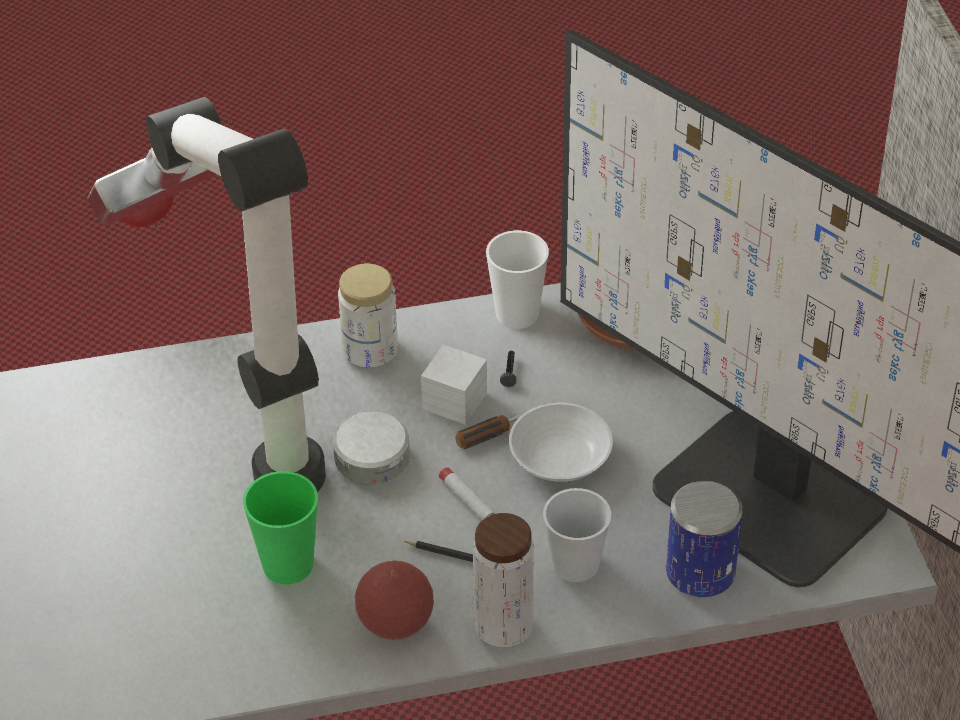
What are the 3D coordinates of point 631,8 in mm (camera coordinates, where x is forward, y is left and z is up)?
(4191, -290, 672)

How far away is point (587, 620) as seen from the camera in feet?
7.541

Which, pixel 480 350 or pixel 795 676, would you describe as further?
pixel 795 676

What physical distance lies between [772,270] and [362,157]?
70.66 inches

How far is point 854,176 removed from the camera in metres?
3.840

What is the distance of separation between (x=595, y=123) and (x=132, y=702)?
2.490 ft

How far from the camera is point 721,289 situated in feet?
7.430

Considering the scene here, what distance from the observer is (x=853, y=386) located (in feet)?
7.212

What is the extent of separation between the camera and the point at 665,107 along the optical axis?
2170 millimetres

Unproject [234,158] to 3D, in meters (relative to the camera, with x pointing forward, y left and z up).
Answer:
(2.065, 0.231, 0.190)

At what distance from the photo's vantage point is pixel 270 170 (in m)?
2.071

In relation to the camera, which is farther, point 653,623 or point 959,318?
point 653,623

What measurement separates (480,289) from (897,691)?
1069 mm

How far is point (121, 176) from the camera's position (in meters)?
2.470

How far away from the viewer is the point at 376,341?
252.7 cm

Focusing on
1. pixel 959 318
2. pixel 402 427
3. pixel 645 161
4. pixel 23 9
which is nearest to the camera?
pixel 959 318

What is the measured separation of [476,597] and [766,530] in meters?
0.344
